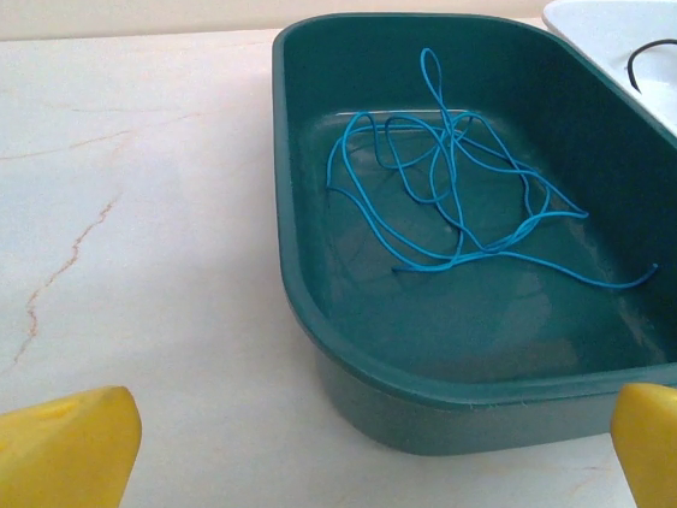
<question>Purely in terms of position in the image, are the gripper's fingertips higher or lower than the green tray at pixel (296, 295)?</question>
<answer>Lower.</answer>
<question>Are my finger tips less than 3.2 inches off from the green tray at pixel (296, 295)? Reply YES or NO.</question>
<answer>YES.</answer>
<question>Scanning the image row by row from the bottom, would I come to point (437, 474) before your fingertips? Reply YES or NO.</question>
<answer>YES.</answer>
